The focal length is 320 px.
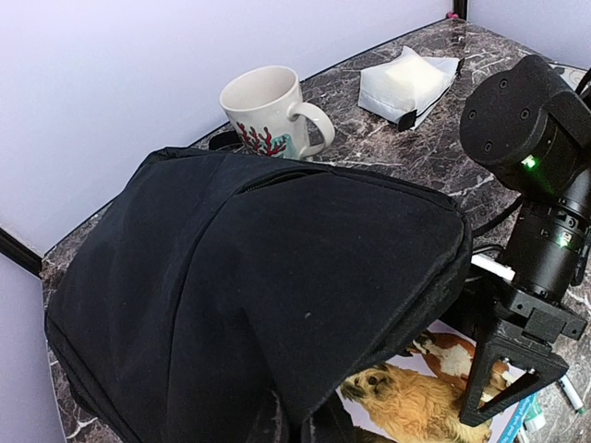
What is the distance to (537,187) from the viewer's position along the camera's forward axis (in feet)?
0.433

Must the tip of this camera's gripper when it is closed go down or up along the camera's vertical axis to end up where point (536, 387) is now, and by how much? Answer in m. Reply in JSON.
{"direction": "down", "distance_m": 0.047}

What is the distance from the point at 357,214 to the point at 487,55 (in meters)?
0.621

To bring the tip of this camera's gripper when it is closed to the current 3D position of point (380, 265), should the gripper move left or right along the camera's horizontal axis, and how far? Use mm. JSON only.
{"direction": "right", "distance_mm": 34}

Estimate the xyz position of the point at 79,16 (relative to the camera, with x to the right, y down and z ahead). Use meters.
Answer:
(-0.296, -0.294, 0.315)

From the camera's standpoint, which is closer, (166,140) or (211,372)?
(211,372)

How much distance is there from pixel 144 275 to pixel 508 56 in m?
0.738

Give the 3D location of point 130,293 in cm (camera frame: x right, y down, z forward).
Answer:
(-11.9, 5.4, 21.6)

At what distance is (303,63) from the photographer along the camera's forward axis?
1.846 feet

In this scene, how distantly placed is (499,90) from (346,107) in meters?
0.374

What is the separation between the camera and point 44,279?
1.497ft

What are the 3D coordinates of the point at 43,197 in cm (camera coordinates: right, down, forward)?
(-44.5, -4.7, 45.9)

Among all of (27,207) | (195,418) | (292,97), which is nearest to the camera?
(195,418)

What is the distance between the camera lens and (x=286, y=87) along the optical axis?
0.346m

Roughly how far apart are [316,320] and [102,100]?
49.4cm

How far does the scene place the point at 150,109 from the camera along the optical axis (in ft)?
1.568

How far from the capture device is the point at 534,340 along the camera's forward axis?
133mm

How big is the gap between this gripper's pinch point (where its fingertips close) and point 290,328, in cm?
2.6

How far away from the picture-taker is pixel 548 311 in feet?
0.425

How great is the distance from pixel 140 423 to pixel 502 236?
0.386m

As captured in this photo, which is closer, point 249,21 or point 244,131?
point 244,131

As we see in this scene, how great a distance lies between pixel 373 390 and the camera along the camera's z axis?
214 millimetres

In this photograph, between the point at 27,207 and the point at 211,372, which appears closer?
the point at 211,372

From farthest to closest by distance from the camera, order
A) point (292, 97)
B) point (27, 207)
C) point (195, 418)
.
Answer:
point (27, 207)
point (292, 97)
point (195, 418)

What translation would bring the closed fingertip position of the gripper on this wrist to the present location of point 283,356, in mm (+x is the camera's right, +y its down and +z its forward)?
(-4, -6, 13)

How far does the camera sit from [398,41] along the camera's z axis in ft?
1.923

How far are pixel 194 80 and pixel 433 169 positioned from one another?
40.2cm
